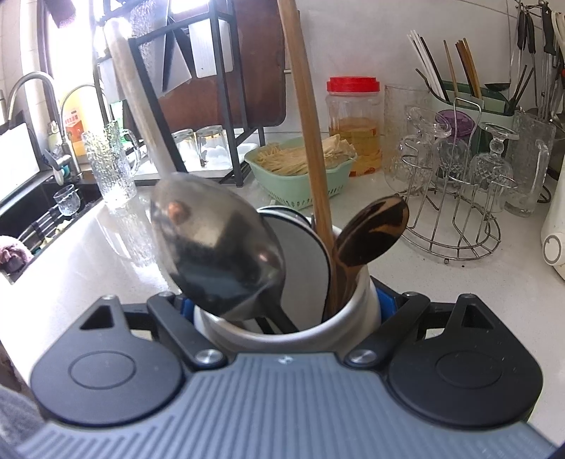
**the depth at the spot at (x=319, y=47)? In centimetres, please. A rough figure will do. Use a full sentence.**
The distance between the lens and the spot at (x=319, y=47) is 41 cm.

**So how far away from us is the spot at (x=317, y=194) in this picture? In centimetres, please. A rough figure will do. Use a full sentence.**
The range from the camera to the spot at (x=317, y=194) is 9 cm.

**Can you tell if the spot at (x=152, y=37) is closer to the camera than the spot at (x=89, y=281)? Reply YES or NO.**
NO.

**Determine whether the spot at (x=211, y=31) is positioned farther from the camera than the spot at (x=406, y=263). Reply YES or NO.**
YES.

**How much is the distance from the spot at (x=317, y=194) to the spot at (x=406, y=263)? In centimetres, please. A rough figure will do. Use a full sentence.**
The spot at (x=317, y=194) and the spot at (x=406, y=263) sit about 21 cm from each other.

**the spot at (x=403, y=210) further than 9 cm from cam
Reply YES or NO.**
NO.

